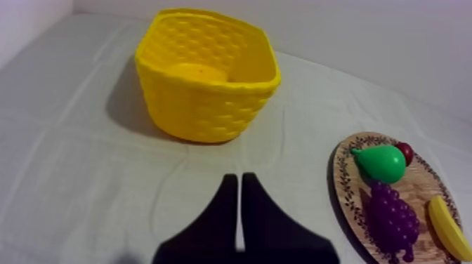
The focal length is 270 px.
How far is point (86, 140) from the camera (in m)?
0.331
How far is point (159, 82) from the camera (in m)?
0.300
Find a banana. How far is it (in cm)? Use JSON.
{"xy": [448, 231], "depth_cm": 33.4}
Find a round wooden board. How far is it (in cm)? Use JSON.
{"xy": [420, 185], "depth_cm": 44.2}
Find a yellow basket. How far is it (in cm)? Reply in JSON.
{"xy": [208, 71], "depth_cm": 50.6}
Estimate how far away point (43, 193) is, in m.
0.257
